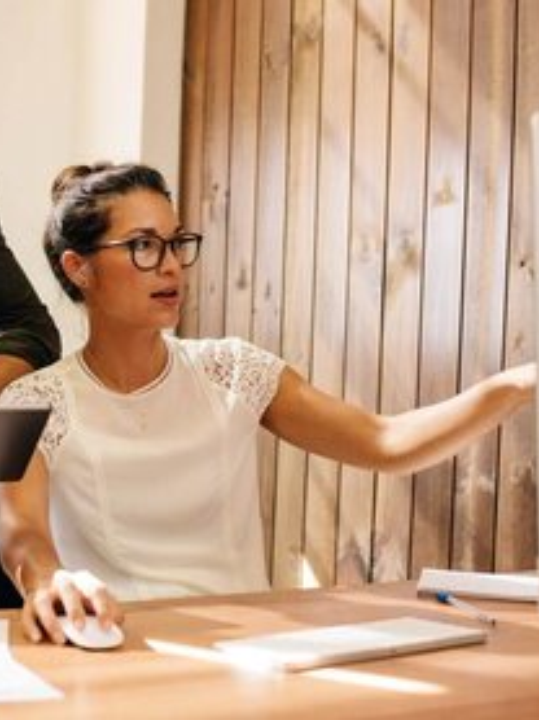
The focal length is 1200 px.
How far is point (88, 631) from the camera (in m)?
1.086
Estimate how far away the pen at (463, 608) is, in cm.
130.3
